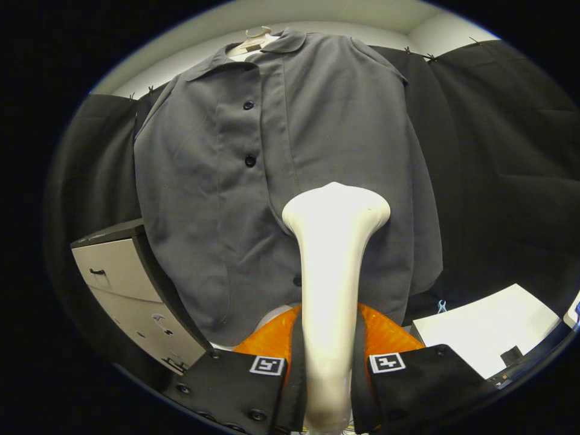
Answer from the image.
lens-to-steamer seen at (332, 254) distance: 123 mm
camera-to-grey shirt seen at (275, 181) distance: 230 mm
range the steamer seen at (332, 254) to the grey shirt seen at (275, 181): 138 mm
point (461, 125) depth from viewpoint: 606 mm
